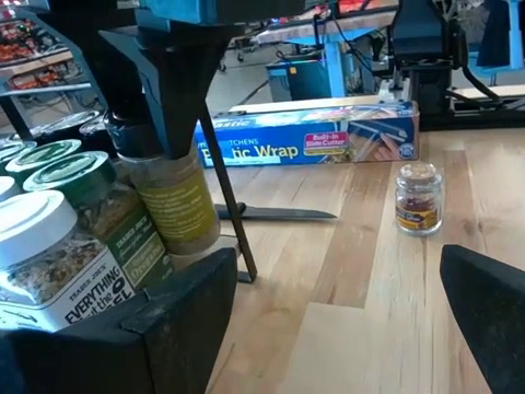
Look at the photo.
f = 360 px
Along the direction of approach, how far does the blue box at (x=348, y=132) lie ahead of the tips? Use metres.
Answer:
About 0.352 m.
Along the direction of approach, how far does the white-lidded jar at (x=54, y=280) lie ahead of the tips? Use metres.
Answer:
About 0.042 m.
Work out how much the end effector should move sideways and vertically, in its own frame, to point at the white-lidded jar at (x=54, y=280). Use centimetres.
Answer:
Go 12.5 cm to the left and 3.5 cm down.
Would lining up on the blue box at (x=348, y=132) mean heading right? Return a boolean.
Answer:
True
